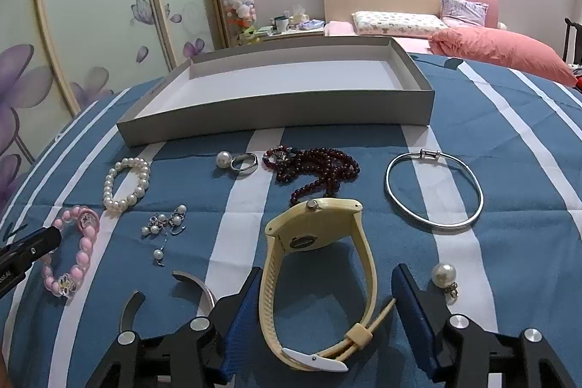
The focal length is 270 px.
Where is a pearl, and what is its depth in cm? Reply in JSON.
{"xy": [443, 274], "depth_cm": 12.1}
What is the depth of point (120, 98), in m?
0.385
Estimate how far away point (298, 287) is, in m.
0.131
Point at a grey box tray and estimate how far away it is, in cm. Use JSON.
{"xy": [314, 80], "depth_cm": 29.9}
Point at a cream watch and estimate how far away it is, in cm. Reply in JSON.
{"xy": [312, 224], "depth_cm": 12.2}
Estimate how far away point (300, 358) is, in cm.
8.8
